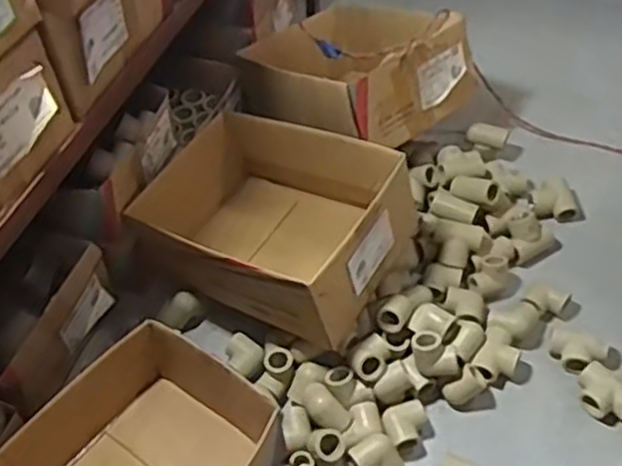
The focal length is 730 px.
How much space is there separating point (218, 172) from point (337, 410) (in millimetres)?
390

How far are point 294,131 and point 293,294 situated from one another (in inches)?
11.96

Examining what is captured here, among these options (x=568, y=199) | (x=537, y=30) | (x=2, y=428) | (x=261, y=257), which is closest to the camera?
(x=2, y=428)

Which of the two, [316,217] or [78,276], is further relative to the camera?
[316,217]

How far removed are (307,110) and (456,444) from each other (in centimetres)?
51.0

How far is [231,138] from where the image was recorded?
3.373 ft

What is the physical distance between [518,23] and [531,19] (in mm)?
25

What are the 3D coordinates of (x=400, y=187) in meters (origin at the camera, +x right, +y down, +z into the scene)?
(0.105, -0.054, 0.867)

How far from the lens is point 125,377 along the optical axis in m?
0.809

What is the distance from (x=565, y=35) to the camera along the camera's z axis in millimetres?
1436

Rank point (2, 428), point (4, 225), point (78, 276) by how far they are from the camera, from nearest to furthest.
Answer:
point (4, 225) → point (2, 428) → point (78, 276)

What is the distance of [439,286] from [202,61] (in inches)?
21.32

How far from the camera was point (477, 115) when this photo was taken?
1185 mm

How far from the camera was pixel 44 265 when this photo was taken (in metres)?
0.895

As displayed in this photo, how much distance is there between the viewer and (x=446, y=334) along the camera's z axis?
86.6cm

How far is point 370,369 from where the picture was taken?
2.724 feet

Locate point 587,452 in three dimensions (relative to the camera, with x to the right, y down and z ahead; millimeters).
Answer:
(305, 243, 821)

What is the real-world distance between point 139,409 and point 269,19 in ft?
2.350

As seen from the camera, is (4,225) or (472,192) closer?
(4,225)

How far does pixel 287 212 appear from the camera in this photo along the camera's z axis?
1.010 m

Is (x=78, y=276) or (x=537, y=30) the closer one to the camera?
(x=78, y=276)

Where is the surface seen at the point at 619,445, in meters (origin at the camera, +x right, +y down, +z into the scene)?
(0.340, 0.235, 0.822)

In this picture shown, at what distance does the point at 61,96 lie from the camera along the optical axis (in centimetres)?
67.1
